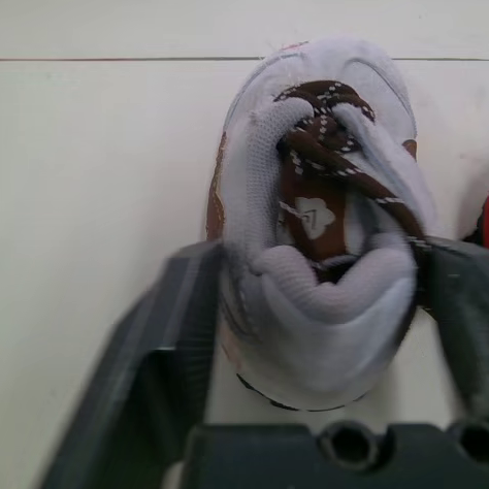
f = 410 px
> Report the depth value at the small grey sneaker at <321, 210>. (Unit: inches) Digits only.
3.8
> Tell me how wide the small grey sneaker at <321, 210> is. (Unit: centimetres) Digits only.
5.4
